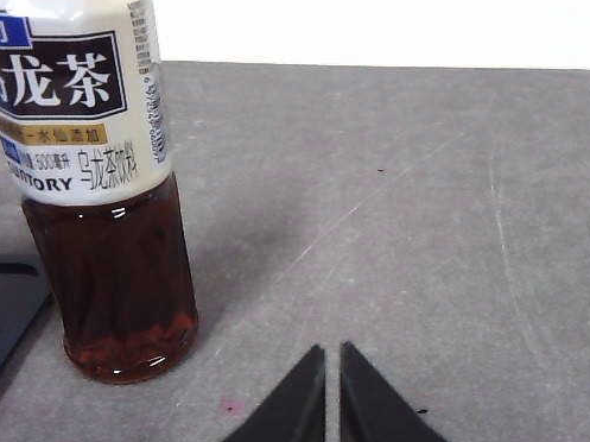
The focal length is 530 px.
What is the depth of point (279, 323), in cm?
29.5
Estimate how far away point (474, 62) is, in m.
0.687
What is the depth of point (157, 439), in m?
0.234
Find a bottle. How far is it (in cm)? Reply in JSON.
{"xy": [57, 21], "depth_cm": 16.9}
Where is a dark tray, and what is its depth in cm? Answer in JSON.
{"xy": [2, 289], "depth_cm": 30.5}
